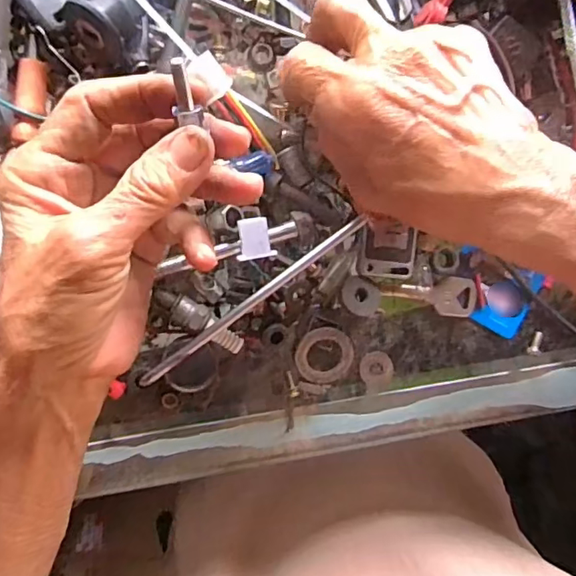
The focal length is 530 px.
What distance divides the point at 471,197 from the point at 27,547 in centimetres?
25.3

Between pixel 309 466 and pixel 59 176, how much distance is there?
1.149ft

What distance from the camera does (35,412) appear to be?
0.693 feet

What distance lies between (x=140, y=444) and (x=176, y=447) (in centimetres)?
2.0

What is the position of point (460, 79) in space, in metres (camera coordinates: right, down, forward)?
(0.068, -0.082, 0.207)

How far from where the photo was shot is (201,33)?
279mm

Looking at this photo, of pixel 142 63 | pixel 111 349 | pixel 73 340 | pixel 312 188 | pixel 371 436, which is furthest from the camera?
pixel 371 436

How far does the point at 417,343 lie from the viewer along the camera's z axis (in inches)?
12.22

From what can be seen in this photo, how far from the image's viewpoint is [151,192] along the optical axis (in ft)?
0.625

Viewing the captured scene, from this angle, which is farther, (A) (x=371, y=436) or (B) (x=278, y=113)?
(A) (x=371, y=436)

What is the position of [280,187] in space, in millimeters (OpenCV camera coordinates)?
(-4, -54, 284)

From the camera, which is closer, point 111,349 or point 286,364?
point 111,349

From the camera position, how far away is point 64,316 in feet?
0.614

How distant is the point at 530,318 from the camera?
32.2cm

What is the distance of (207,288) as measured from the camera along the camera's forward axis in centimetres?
28.0

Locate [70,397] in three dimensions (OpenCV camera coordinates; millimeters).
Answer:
(-89, 45, 217)

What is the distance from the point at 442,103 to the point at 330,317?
0.440ft

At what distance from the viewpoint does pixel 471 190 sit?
204 millimetres

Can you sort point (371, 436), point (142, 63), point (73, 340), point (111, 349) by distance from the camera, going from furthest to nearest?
point (371, 436)
point (142, 63)
point (111, 349)
point (73, 340)

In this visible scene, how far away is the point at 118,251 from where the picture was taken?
18.9 centimetres

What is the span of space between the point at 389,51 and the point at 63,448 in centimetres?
21.6

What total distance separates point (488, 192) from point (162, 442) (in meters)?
0.214
